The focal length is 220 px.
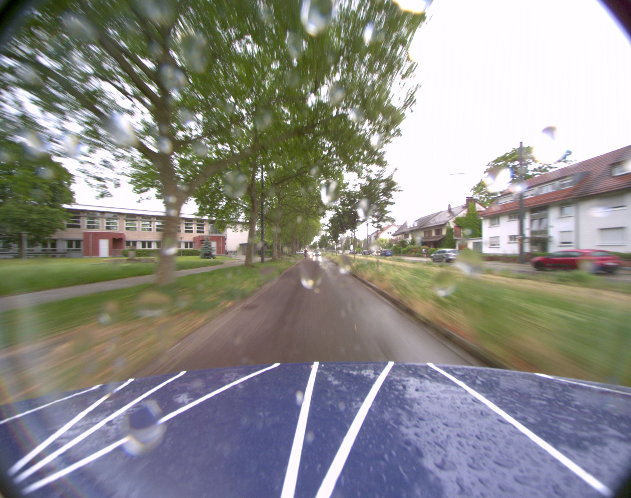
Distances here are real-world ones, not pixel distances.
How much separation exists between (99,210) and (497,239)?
63134 mm

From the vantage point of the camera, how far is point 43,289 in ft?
26.2

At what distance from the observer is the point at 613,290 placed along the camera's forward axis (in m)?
8.12

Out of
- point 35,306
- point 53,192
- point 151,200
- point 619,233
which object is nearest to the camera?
point 35,306

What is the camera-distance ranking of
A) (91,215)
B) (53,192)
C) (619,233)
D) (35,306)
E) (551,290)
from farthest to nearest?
(91,215) > (53,192) > (619,233) > (551,290) > (35,306)

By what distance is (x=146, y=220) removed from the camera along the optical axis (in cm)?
5074

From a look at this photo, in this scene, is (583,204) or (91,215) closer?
(583,204)

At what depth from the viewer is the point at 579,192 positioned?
20.7 m

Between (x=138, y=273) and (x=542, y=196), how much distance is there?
125ft

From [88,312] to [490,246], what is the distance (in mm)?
40022

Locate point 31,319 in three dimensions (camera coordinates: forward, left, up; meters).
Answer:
(4.85, 6.24, -1.49)

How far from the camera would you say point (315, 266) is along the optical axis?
21.7 meters

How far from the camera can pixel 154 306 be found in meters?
5.89

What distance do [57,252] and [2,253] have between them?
15.4 feet

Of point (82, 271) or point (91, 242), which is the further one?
point (91, 242)

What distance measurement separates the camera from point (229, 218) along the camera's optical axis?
93.0 feet

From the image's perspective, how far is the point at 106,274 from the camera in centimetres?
1129

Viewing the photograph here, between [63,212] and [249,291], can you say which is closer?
[249,291]

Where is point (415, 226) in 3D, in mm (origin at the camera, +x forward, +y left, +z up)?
(54245, -24292, 6154)

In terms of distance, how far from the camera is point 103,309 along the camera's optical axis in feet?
18.5

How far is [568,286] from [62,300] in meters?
18.8

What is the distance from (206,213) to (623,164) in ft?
117

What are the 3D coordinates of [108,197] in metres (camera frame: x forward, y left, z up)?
(11.01, 10.35, 2.67)
